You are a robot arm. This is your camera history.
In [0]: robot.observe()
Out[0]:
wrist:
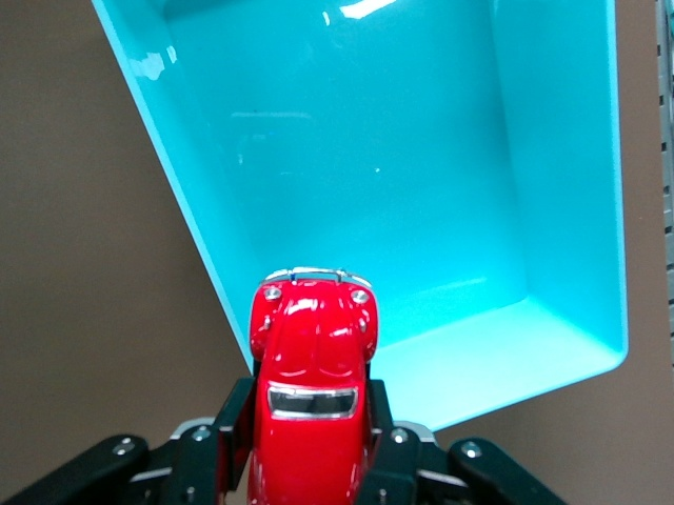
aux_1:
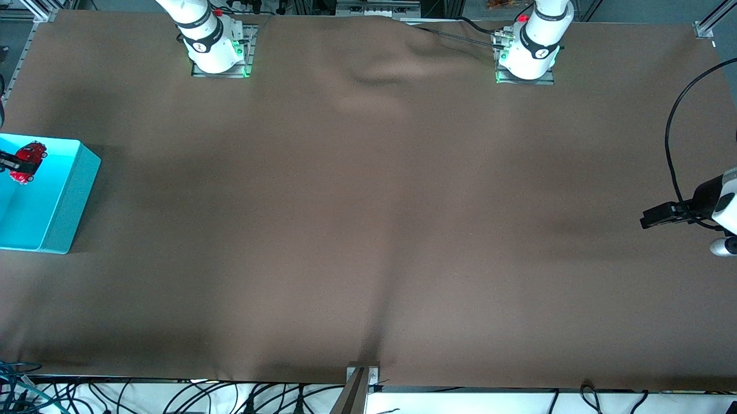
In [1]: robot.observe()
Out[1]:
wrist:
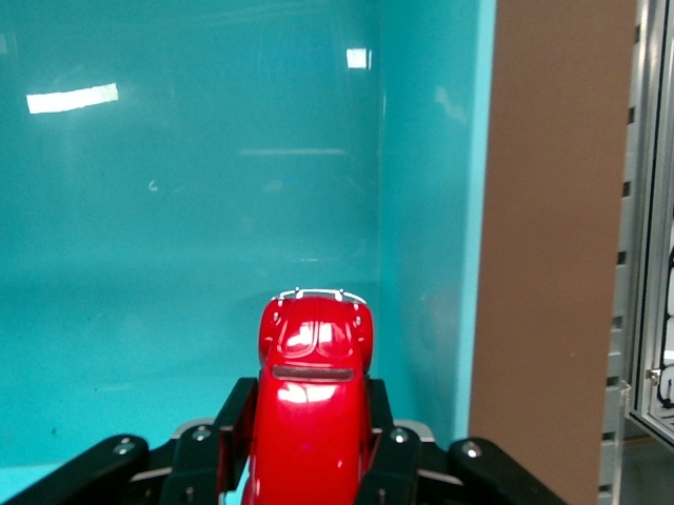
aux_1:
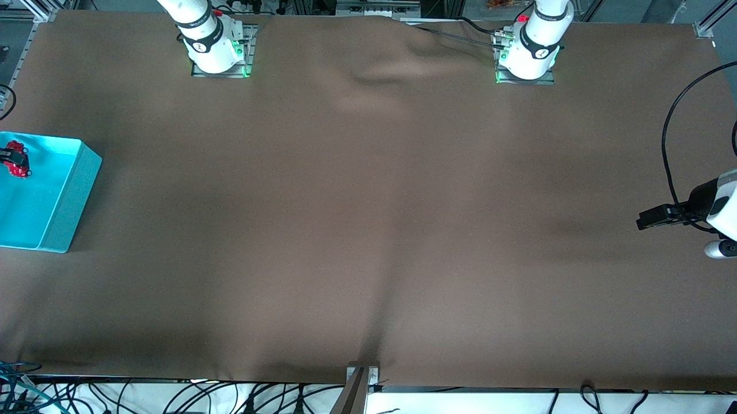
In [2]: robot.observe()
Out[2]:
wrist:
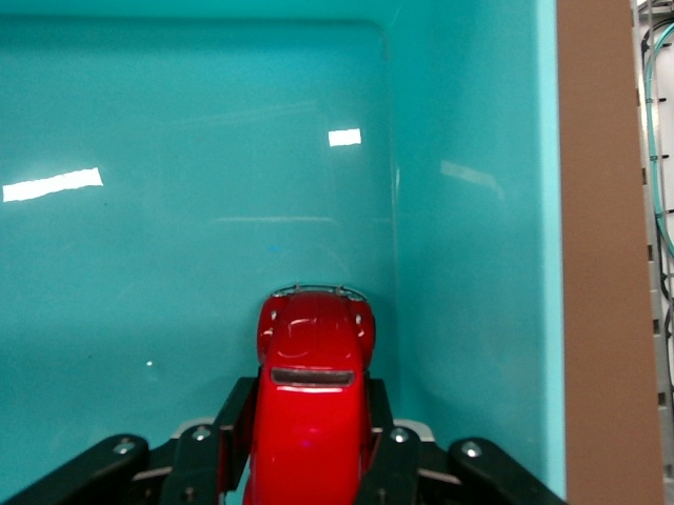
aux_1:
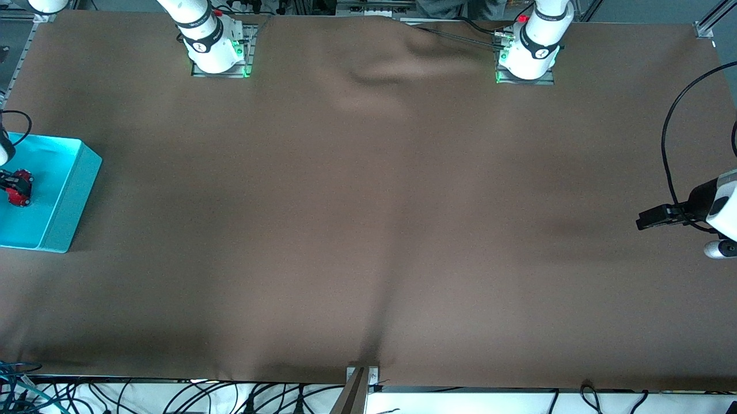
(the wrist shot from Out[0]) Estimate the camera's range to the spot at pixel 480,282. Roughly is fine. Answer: Along the camera's viewing axis, the spot at pixel 480,282 is 364 millimetres out.
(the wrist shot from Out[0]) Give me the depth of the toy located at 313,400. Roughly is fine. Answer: The z-distance from the camera to the toy located at 313,400 is 126 millimetres.
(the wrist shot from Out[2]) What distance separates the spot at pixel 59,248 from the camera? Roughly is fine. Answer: The camera sees the spot at pixel 59,248 at a depth of 170 millimetres.
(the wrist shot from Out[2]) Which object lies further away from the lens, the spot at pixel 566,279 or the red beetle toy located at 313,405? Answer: When the spot at pixel 566,279 and the red beetle toy located at 313,405 are compared by camera distance, the farther is the spot at pixel 566,279.
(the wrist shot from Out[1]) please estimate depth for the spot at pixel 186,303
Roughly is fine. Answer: The spot at pixel 186,303 appears at a camera distance of 215 millimetres.
